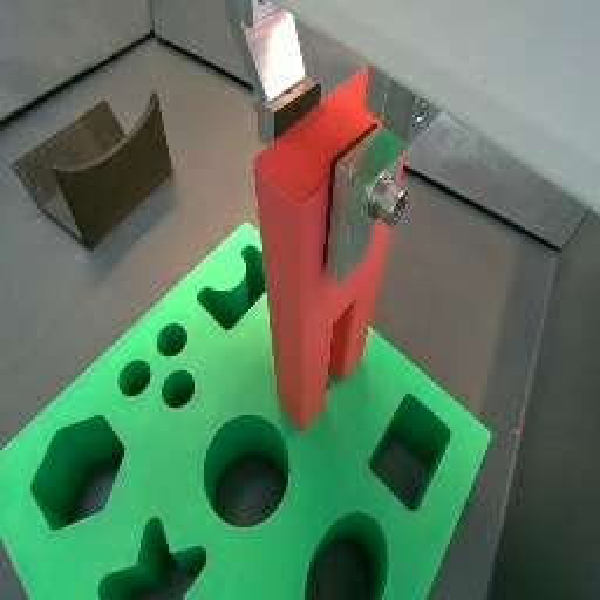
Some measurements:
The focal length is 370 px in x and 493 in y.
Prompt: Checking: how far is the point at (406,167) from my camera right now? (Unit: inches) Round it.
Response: Looks like 18 in.

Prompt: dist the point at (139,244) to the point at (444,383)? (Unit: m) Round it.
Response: Just about 0.31 m.

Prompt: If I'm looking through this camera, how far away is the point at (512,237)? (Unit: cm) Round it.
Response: The camera is 40 cm from the point at (512,237).

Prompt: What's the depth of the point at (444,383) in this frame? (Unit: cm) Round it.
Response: It's 31 cm away.

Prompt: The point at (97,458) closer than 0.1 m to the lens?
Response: nope

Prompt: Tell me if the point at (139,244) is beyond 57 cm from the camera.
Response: nope

